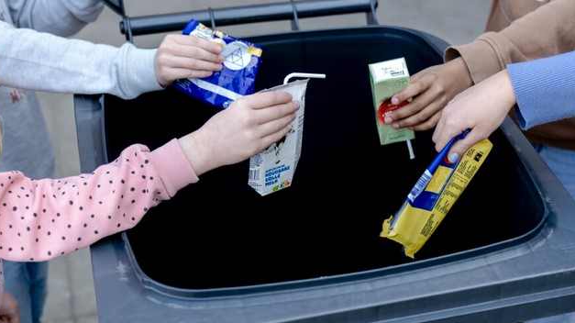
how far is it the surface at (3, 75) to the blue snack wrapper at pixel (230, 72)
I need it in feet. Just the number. 1.0
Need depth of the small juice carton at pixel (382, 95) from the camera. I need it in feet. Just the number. 5.3
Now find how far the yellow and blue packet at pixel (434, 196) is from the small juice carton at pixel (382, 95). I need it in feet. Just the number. 0.6
